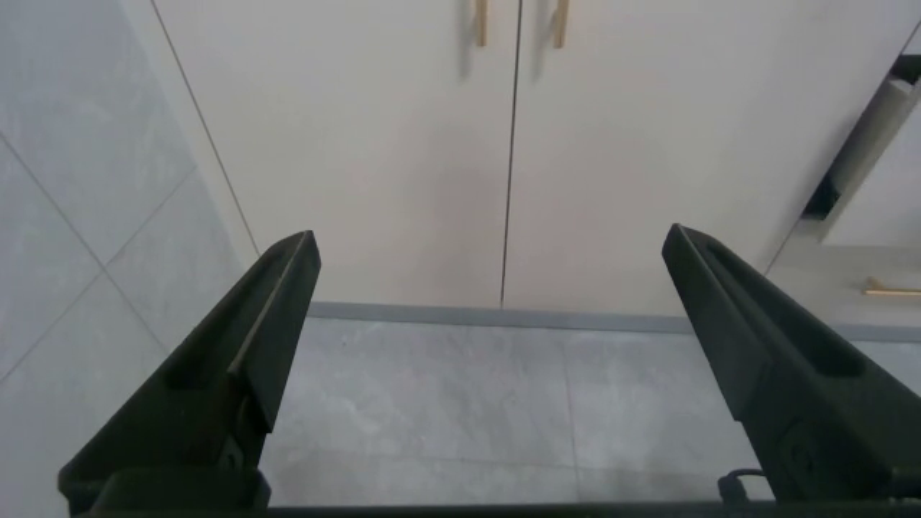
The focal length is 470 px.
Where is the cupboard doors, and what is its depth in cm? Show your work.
Pixel: (502, 158)
Endpoints: (219, 153), (508, 153)
Apparent size = 508 − 219 = 289 px
True size ≈ 37.7 cm
Depth = focal length × true size ÷ apparent size = 470 × 37.7 ÷ 289 = 61.3 cm
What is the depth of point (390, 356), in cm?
87.0
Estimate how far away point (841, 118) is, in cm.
53.2
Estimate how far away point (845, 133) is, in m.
0.542
